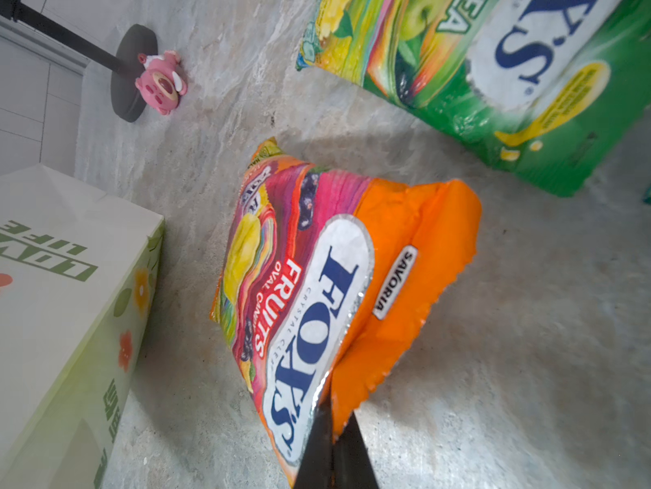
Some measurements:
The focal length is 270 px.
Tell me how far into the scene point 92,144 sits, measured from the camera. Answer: 516 millimeters
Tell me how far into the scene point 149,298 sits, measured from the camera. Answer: 279 millimeters
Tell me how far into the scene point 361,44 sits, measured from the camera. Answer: 137 millimeters
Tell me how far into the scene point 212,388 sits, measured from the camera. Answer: 228 millimeters
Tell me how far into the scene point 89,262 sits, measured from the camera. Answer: 210 millimeters
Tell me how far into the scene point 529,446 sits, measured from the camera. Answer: 100 millimeters
